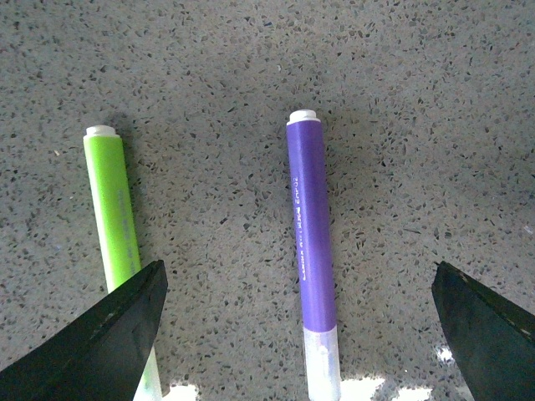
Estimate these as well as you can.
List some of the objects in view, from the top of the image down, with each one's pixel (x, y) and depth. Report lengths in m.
- purple marker: [306, 148], 0.142 m
- green marker: [104, 156], 0.142 m

